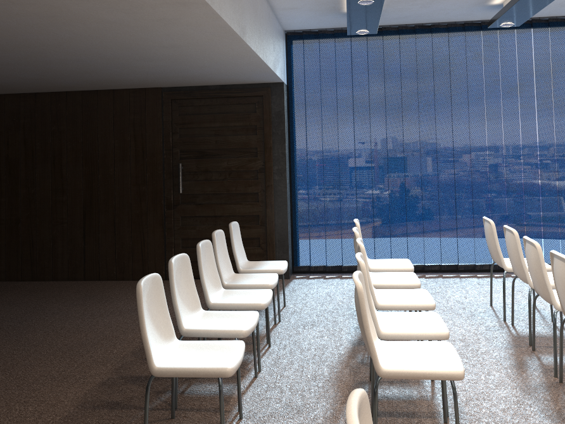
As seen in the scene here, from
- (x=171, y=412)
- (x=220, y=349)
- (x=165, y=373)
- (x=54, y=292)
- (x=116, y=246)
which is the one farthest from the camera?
(x=116, y=246)

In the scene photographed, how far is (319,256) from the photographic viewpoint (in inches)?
286

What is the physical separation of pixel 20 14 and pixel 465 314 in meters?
4.51

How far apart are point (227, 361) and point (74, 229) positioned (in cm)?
489

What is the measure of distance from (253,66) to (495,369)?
136 inches

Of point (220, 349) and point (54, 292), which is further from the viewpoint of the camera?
point (54, 292)

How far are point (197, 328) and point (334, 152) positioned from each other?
3.91 m

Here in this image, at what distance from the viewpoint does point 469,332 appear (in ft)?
16.1

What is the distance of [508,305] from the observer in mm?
5639

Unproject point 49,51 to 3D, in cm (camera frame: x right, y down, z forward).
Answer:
(-191, -131, 443)

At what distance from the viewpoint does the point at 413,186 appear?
701 cm

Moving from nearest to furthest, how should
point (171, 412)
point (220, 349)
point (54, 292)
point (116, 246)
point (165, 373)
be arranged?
point (165, 373), point (220, 349), point (171, 412), point (54, 292), point (116, 246)

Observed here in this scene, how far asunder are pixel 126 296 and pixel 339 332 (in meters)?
2.72

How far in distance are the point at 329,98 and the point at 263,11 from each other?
2.00m

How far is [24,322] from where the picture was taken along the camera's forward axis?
223 inches

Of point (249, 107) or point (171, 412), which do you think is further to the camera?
point (249, 107)

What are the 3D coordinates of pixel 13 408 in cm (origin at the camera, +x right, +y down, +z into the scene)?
(-171, 123, 379)

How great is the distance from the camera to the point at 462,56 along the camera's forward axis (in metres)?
6.76

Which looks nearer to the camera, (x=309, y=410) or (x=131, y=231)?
(x=309, y=410)

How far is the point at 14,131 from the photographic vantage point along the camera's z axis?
24.0 feet

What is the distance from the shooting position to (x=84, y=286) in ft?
23.4

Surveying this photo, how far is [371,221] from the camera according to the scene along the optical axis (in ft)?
23.4

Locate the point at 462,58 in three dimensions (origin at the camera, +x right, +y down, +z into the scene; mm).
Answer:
(2275, -1919, 6765)
